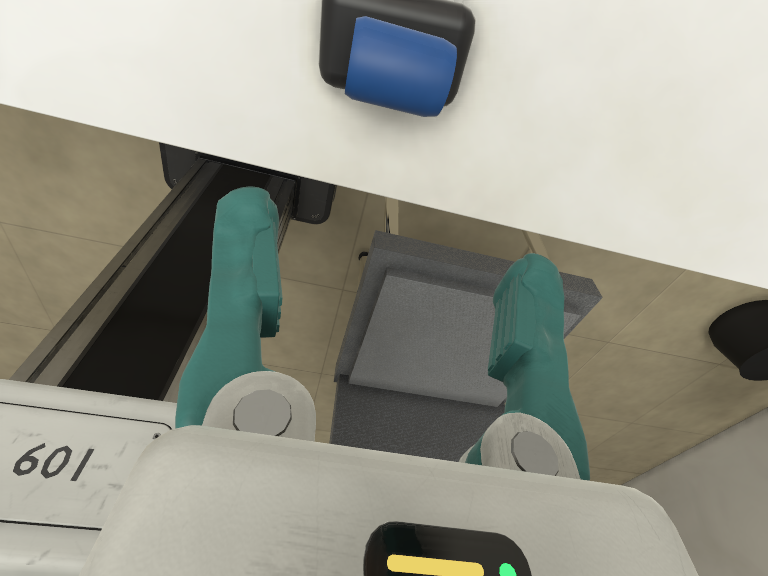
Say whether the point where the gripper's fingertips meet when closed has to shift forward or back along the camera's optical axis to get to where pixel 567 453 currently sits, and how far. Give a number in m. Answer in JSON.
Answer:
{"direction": "back", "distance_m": 0.049}

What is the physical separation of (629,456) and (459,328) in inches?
94.66

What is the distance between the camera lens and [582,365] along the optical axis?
180.6 cm

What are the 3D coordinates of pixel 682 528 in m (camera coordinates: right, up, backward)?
(1.832, -1.476, -2.325)

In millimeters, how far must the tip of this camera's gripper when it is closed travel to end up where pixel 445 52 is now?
157

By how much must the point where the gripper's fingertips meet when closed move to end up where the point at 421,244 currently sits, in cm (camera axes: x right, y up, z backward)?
(7.3, 7.6, -64.9)

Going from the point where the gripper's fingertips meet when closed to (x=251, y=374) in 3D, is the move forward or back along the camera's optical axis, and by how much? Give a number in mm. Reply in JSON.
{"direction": "back", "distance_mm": 54}

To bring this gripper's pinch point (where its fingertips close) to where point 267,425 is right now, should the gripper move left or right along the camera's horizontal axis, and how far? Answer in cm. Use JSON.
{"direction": "left", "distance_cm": 2.3}

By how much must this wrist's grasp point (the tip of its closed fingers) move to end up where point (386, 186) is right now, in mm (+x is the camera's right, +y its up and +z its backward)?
(-1, 78, -217)

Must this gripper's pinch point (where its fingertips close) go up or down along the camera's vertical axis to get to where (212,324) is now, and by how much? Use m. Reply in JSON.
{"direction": "down", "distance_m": 0.020}

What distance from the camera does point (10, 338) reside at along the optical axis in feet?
5.724

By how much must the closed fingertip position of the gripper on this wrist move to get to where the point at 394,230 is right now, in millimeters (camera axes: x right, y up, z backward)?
(20, 118, -738)

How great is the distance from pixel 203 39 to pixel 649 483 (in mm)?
3387

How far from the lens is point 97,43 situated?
10.53 inches

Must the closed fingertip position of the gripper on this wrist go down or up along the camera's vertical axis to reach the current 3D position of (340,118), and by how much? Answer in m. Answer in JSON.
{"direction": "up", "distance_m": 0.121}

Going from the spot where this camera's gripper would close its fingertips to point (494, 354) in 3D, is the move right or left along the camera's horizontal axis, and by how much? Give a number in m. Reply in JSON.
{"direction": "right", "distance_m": 0.027}

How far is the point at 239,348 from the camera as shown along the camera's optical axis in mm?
73

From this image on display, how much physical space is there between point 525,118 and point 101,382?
537mm

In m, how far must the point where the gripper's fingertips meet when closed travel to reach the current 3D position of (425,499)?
0.086

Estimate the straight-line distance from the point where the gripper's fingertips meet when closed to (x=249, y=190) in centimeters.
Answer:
4.7
